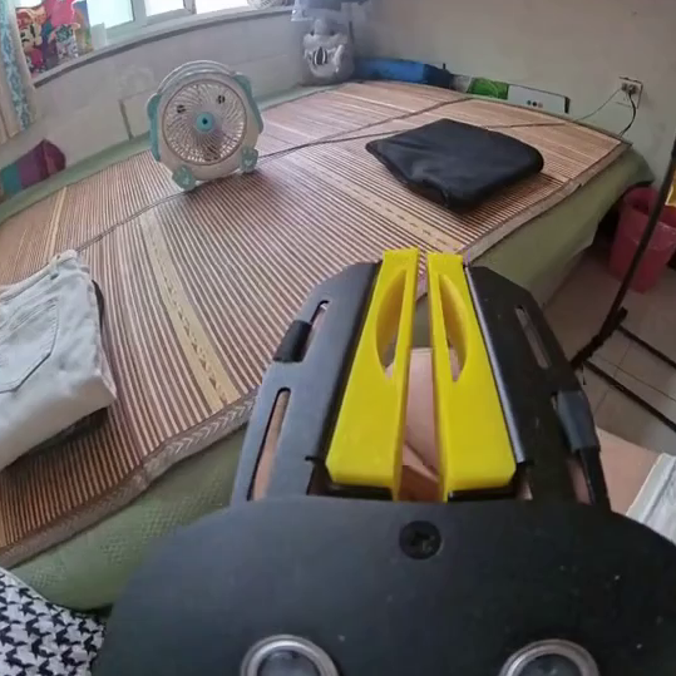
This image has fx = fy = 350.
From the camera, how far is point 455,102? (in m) The camera is 1.367 m from point 455,102.
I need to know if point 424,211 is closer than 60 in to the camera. Yes.
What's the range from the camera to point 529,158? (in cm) It's roughly 78.3 cm from the lens.
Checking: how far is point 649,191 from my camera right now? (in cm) Looks like 107.8 cm.
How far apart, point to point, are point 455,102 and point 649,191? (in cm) roughly 104.3 cm
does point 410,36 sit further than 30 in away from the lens Yes.
